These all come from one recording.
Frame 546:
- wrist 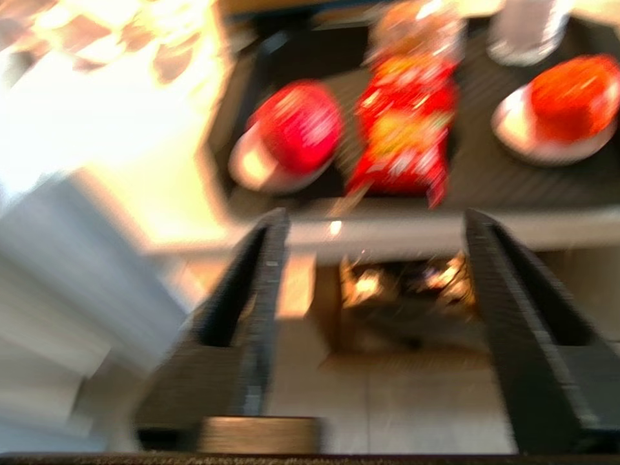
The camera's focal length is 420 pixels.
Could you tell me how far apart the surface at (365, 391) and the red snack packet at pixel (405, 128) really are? 92.2 cm
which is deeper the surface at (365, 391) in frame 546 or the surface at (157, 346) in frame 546 the surface at (365, 391) in frame 546
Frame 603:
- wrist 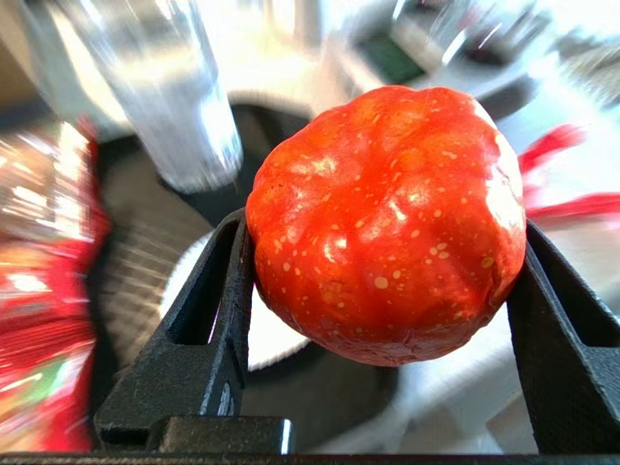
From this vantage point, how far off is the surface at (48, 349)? 23.8 cm
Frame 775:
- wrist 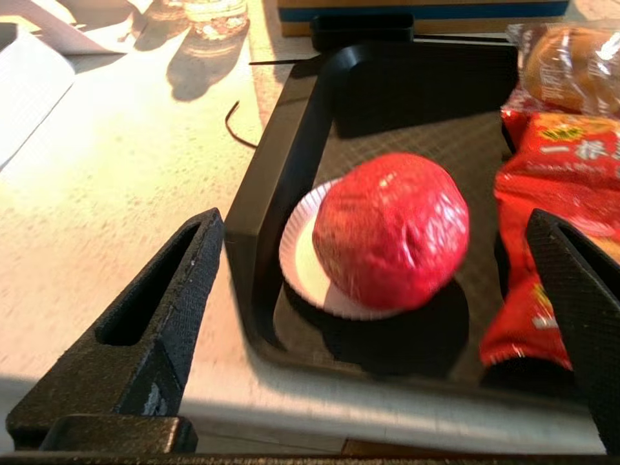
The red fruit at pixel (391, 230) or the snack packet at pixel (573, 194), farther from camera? the snack packet
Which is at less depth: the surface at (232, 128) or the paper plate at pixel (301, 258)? the paper plate at pixel (301, 258)
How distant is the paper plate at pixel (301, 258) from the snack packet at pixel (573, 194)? 15.6 cm
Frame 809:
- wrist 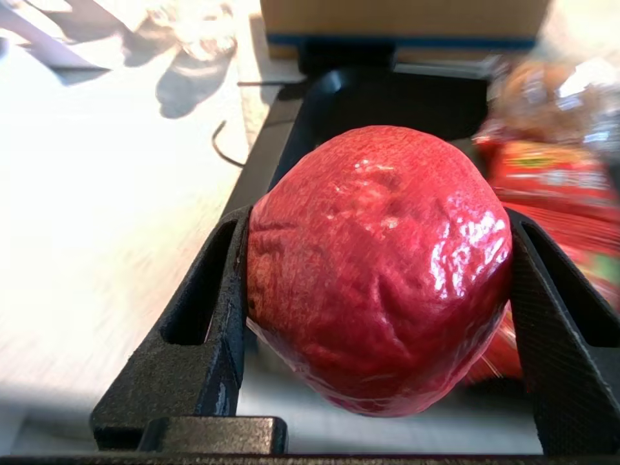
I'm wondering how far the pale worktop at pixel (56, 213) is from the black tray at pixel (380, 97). 28.1 cm
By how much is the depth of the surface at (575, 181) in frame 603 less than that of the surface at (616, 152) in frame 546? 6.1 cm
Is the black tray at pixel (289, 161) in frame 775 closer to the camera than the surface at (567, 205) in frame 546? yes
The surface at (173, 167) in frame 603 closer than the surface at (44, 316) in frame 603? no
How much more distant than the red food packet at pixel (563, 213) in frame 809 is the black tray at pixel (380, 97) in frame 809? 13.2 cm
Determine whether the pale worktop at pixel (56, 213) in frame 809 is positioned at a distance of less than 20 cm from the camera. no
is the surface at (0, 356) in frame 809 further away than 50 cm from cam no
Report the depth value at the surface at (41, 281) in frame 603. 25.4 cm
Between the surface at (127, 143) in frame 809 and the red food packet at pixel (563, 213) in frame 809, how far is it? 34.8 cm
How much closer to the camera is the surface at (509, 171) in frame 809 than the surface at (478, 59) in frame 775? 7.5 cm
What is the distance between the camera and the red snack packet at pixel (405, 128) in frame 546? 37.1 cm
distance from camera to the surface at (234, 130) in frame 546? 43.8 cm
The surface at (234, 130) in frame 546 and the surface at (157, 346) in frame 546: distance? 22.2 cm
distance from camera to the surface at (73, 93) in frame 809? 42.5 cm
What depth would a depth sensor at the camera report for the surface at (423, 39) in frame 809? 39.7 cm
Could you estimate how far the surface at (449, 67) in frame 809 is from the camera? 40.3 cm
